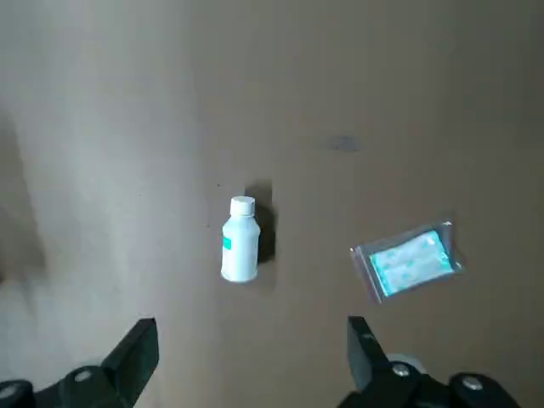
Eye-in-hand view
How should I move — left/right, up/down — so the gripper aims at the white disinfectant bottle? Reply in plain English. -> About 3 cm left and 0 cm up.
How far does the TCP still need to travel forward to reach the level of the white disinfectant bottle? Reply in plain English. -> The white disinfectant bottle is 22 cm ahead.
